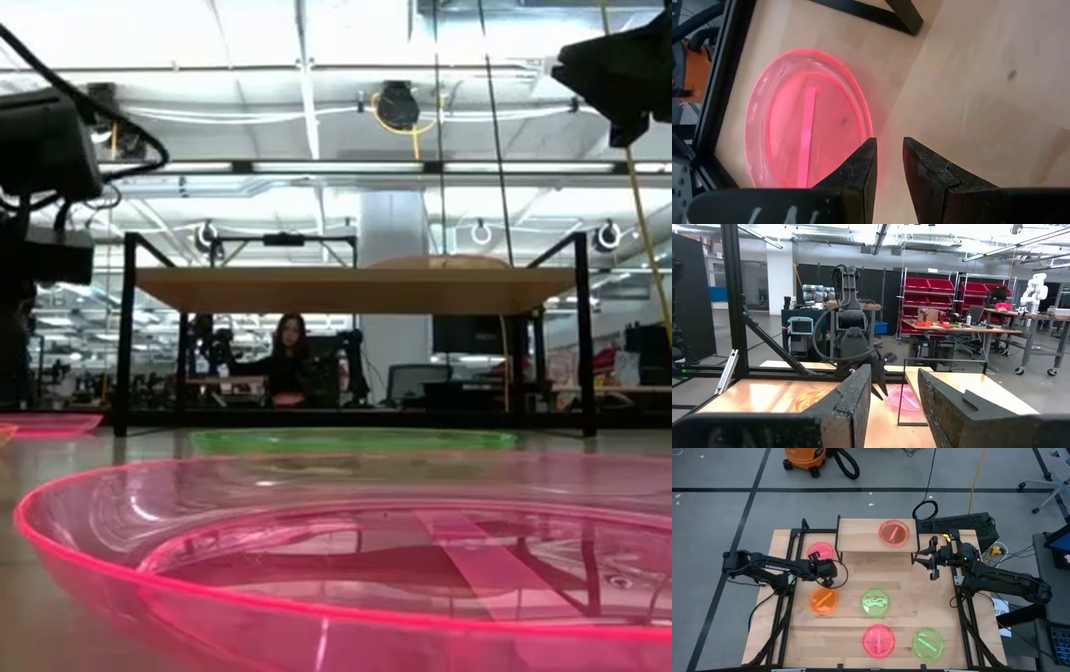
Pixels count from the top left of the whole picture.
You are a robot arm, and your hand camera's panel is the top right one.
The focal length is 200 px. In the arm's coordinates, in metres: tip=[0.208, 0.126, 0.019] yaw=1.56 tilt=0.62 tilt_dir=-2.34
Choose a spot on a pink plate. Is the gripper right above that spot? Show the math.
Pink plate: pixel (806, 121)
Going straight down, the gripper lands at: (911, 143)
Error right in the picture ~ -0.103 m
Error up in the picture ~ 0.017 m
Picture right, in the arm's axes = (cos(yaw), sin(yaw)) = (cos(1.56), sin(1.56)) = (0.011, 1.000)
Picture up, in the arm's axes = (-sin(yaw), cos(yaw)) = (-1.000, 0.011)
Move = error right * picture right + error up * picture up = -0.103 * (0.011, 1.000) + 0.017 * (-1.000, 0.011) = (-0.018, -0.103) m
Goal = tip + move = (0.208, 0.126) + (-0.018, -0.103) = (0.190, 0.023) m
Length of the move = sqrt((-0.018)**2 + (-0.103)**2) = 0.105 m
Lined up (within 0.02 m)? 0.105 >= 0.02, so no
